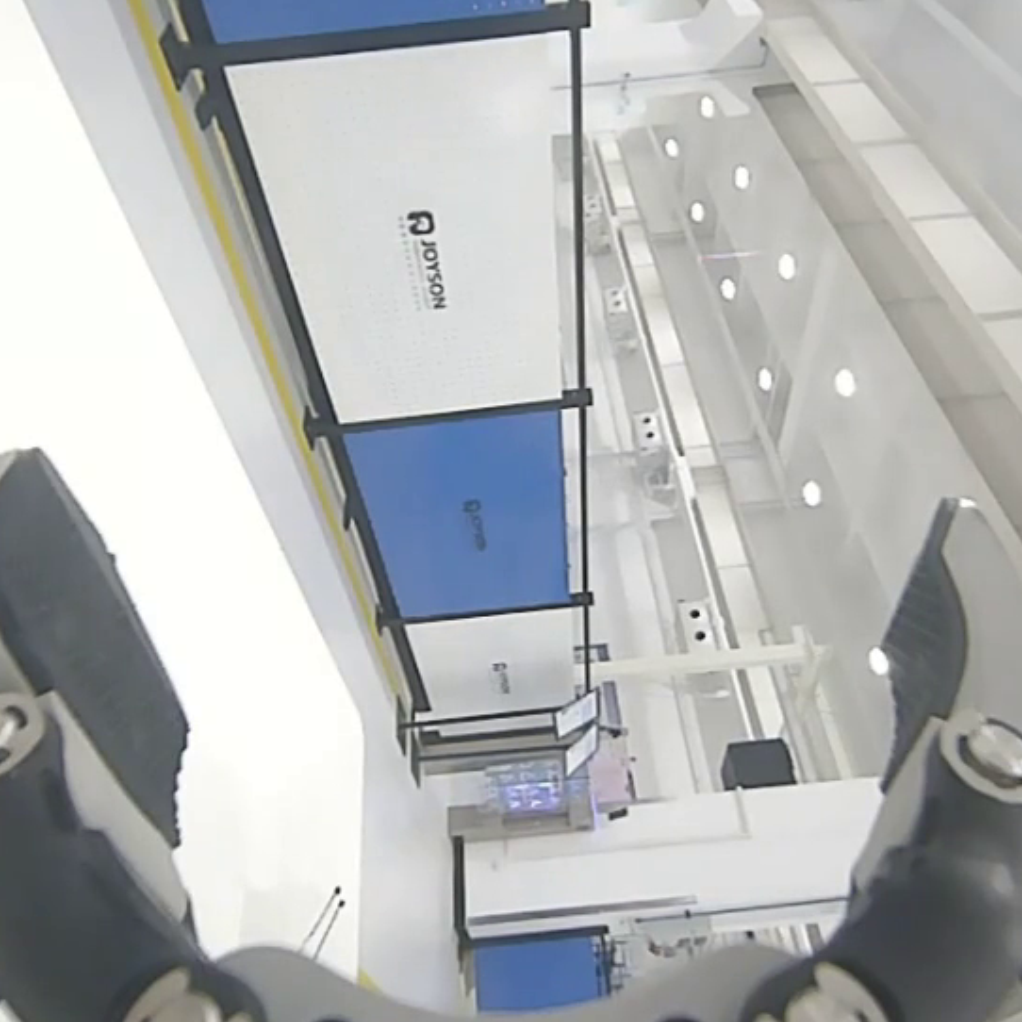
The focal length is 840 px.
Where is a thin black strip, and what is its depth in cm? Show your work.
Location: (547, 19)
Endpoints: (188, 59), (589, 13)
Span in the image = √((589 - 188)² + (59 - 13)²) = 404 px
Real span ≈ 102.0 cm
Distance = focal length × real span / span in the image = 840 × 102.0 / 404 = 212.1 cm
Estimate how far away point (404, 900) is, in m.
3.433
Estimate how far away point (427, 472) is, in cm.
312.3
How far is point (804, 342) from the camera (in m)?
5.410
